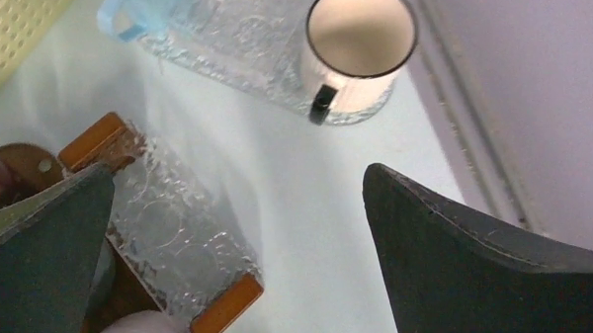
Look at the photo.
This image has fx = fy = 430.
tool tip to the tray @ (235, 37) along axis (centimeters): 24.4
